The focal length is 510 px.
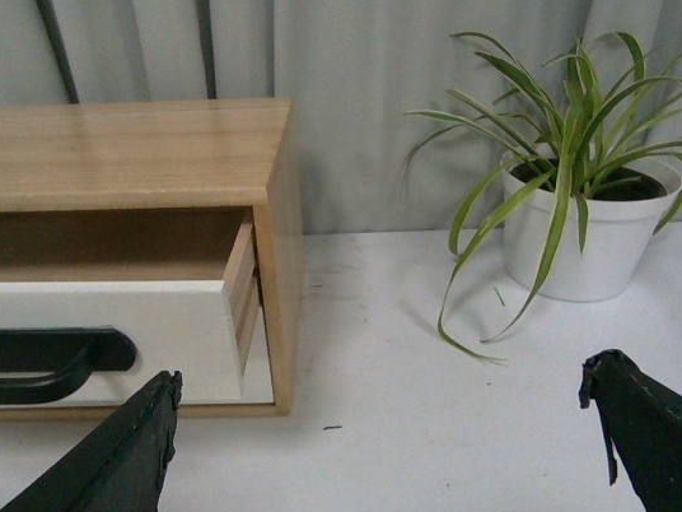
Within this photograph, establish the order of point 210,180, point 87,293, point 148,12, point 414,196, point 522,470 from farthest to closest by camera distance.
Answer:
point 414,196
point 148,12
point 522,470
point 210,180
point 87,293

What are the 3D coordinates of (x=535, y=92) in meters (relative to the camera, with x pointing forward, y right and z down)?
(0.576, 0.218, -0.184)

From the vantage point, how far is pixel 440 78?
23.24 inches

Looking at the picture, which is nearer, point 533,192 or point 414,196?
point 533,192

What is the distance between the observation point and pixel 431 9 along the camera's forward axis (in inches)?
21.62

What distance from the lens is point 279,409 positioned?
42.5 cm

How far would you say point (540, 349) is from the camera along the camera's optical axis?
1.643ft

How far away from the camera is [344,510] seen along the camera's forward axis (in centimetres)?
35.8

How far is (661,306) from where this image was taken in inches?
21.95

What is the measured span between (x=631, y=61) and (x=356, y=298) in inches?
15.87

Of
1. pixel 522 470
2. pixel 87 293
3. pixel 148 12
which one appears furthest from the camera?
pixel 148 12

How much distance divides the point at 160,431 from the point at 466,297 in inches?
20.28

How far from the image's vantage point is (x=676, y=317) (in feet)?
1.775

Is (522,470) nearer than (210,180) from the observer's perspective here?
No

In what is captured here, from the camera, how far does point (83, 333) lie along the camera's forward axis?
0.836 feet

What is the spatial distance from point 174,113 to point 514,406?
41.8 cm

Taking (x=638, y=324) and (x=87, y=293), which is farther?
(x=638, y=324)

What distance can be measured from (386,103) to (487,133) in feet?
0.404

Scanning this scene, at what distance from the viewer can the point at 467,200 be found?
0.550 m

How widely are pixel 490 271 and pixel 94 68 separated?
0.509 metres

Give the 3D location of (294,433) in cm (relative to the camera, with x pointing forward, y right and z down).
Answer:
(41.5, -3.8, 14.6)

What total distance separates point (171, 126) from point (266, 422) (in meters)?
0.275

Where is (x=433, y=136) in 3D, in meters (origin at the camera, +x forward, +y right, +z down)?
(0.621, 0.112, -0.144)
